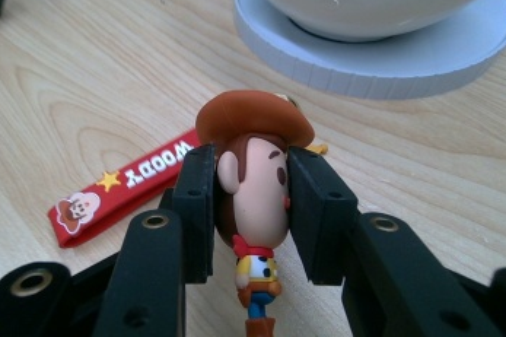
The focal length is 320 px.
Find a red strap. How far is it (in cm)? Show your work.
Position in the image: (124, 186)
Opposite edges: (116, 171), (138, 206)
Apparent size = √((138 − 116)² + (206 − 171)²) = 41 px
Physical size ≈ 1.8 cm
Depth = focal length × physical size ÷ apparent size = 320 × 1.8 ÷ 41 = 14.0 cm
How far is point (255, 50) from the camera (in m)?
0.188
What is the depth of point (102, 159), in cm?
15.5
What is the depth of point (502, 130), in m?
0.151
